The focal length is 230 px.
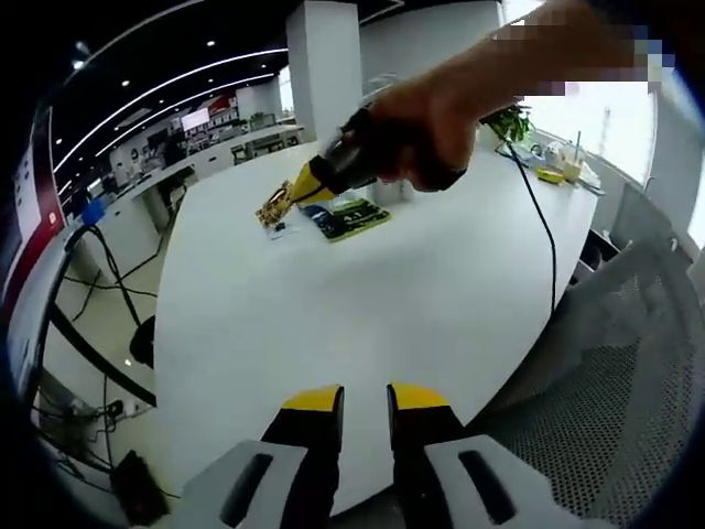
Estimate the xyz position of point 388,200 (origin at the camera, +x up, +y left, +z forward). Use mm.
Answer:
(143, -46, 406)

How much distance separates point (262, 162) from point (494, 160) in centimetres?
92.1

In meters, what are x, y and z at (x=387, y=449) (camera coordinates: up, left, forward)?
(-0.127, -0.018, 0.140)

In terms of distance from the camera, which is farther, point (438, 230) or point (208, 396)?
point (438, 230)

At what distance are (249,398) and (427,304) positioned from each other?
20.1 cm

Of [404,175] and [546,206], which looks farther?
[546,206]

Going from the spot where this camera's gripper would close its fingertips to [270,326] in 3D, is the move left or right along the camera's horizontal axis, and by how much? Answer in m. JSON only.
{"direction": "left", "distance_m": 0.096}

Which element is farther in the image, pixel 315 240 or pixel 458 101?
pixel 315 240

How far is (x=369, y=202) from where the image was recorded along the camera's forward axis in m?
0.418

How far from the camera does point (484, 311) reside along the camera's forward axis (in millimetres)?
227

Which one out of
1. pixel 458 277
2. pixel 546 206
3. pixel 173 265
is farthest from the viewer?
pixel 546 206

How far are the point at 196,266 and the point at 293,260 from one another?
0.605 ft

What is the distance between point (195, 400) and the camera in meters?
0.162

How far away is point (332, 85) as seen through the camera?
200.0 centimetres

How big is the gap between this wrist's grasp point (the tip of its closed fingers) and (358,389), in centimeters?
6.8

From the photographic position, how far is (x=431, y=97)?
0.447 feet

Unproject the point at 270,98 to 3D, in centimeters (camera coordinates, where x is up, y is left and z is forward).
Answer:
(437.6, 225.1, 405.5)

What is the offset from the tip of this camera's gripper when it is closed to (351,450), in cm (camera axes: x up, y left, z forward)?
(-7.8, 0.6, 1.6)

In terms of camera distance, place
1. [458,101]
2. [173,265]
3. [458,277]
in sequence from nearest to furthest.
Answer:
[458,101], [458,277], [173,265]

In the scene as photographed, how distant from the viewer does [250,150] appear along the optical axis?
3032 mm

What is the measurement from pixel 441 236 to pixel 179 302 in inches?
15.86

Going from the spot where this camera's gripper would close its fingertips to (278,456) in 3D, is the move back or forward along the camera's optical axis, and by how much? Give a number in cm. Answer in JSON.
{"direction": "back", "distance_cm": 7.2}

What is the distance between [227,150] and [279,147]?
59.29 inches

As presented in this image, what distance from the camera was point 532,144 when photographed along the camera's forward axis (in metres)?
0.843

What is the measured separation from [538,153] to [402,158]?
1148mm

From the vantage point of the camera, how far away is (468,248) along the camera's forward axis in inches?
12.14

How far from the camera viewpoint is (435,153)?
6.93 inches
